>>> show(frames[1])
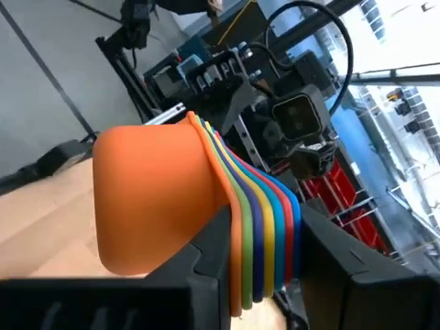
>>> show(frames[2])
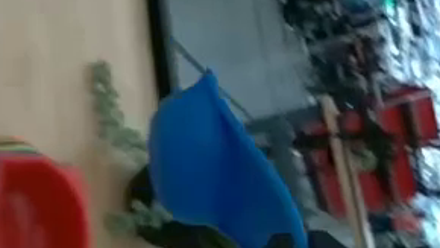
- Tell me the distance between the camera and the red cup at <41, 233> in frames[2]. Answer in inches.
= 8.3
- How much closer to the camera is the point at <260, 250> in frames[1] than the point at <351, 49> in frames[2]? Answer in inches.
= 159.9
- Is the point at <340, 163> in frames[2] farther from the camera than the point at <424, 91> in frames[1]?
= no
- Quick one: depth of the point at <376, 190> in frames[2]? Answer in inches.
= 124.0
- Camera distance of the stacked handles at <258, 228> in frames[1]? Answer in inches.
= 3.4
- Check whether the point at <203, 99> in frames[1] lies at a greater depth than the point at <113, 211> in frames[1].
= yes
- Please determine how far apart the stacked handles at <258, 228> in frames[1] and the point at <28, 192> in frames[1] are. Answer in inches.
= 15.8
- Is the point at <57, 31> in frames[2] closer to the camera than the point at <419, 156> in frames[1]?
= yes
